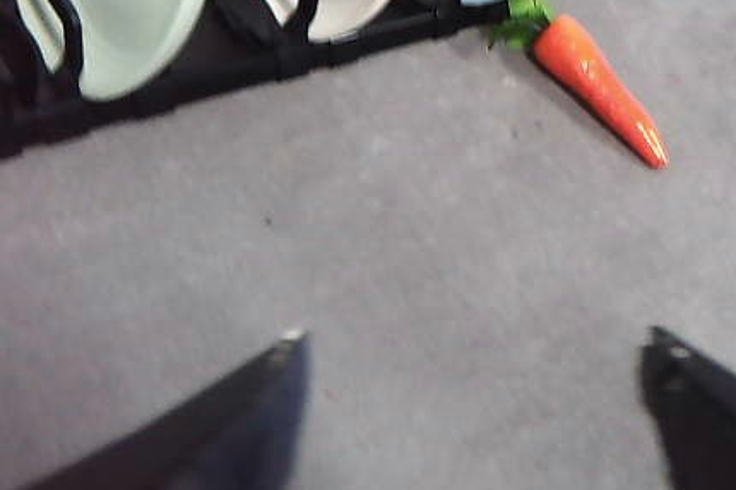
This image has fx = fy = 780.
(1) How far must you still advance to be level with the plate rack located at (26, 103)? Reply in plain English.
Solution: Close to 0.314 m.
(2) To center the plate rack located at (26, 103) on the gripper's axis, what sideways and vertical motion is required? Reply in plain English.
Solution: Move 0.248 m left and 0.030 m down.
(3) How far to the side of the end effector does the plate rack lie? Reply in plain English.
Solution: My estimate is 0.248 m left.
